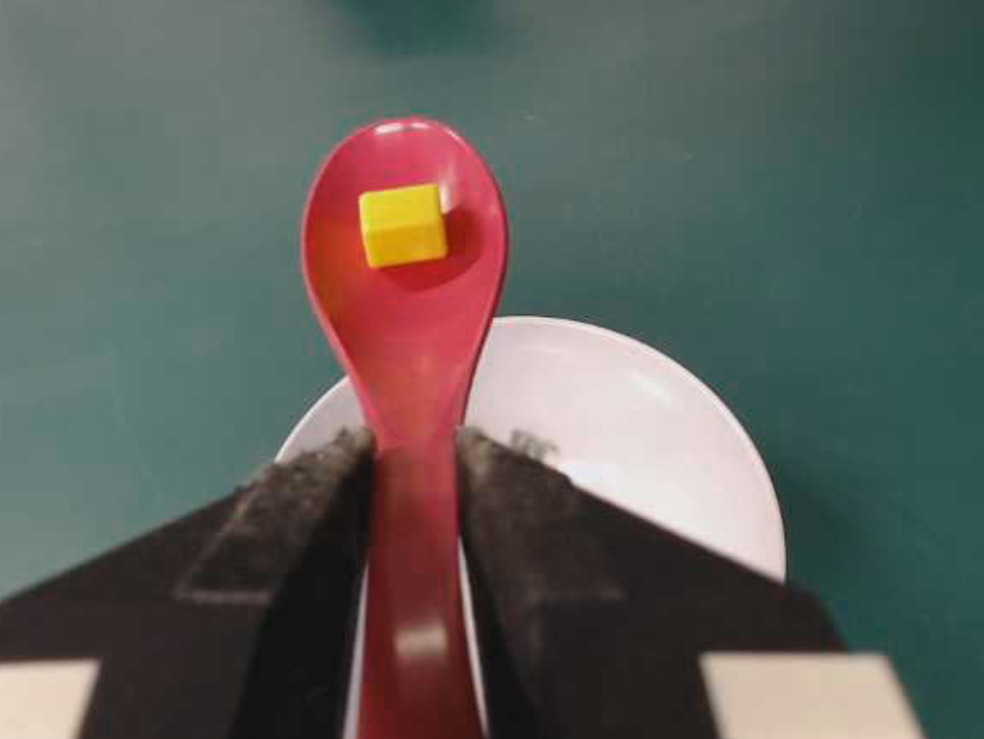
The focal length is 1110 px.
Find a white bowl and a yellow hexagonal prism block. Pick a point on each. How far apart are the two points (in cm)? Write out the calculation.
White bowl: at (625, 425), depth ≈ 34.9 cm
Yellow hexagonal prism block: at (399, 224), depth ≈ 17.9 cm
Difference in the image plane ≈ 7.3 cm
Depth difference = 34.9 − 17.9 = 17.0 cm
Distance = √(difference in the image plane² + depth difference²) = √(7.3² + 17.0²) = 18.5 cm
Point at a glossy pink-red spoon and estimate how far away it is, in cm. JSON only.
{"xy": [403, 323], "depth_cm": 17.8}
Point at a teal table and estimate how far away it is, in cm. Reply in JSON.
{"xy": [62, 256], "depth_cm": 48.1}
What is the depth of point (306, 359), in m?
0.43
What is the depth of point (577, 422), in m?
0.36
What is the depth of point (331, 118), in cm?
50.3
